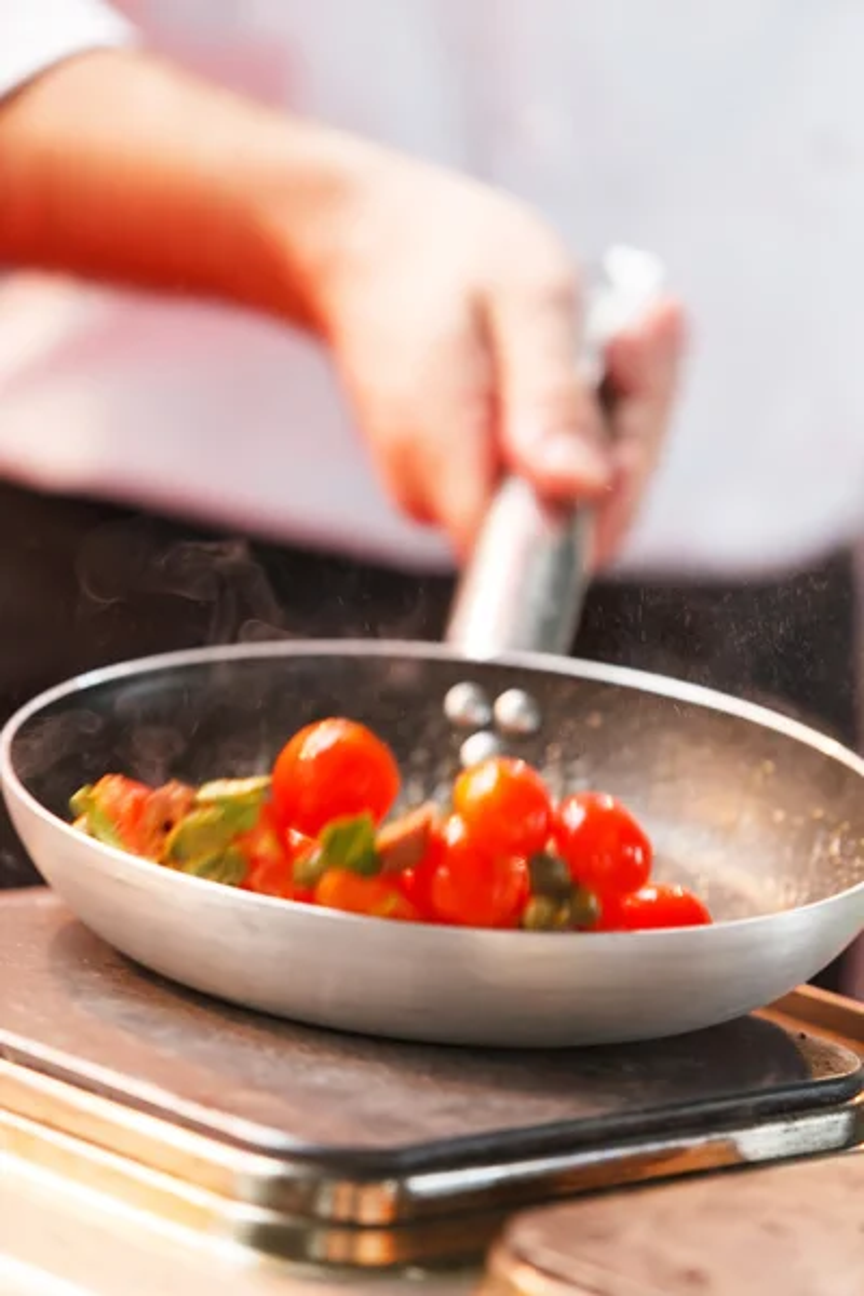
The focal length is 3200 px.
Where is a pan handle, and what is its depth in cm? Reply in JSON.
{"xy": [532, 532], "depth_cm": 87.7}
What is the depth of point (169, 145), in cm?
109.1
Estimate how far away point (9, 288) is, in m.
1.129
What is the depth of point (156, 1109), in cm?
68.0
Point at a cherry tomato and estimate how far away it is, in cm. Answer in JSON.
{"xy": [333, 776], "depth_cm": 76.8}
